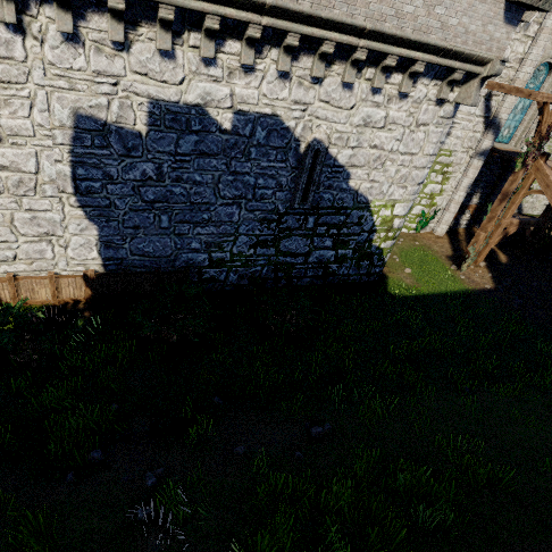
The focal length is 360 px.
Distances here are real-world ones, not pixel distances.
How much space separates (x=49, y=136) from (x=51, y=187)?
1284 millimetres

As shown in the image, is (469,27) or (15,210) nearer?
(15,210)

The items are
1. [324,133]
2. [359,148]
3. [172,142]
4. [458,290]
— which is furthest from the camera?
[458,290]

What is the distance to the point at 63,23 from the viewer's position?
700cm

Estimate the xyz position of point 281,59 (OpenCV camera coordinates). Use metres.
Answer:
(0.10, -5.45, 9.10)

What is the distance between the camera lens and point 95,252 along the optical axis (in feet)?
33.9

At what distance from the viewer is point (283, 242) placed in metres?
12.8

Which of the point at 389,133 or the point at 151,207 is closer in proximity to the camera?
the point at 151,207

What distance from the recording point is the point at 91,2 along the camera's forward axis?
713 cm

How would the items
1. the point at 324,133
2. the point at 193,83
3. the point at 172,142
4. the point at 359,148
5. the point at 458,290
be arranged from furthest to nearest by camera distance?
the point at 458,290 → the point at 359,148 → the point at 324,133 → the point at 172,142 → the point at 193,83

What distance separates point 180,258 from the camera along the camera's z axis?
11.6 metres

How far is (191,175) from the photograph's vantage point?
10097 mm

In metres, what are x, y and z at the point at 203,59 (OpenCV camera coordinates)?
(-1.75, -5.20, 8.55)

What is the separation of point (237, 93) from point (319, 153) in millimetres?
3125

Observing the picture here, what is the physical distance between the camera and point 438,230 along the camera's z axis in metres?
21.4

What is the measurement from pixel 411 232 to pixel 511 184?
558cm

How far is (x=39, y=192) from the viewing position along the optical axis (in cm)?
876

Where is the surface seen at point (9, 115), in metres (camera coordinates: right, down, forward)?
(-5.94, -3.60, 7.62)

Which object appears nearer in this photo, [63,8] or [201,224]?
[63,8]

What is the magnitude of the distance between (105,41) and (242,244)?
6651mm

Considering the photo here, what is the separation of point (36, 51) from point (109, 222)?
4.21m

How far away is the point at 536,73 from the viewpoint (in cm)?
1810

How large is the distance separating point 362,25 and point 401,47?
1.53m
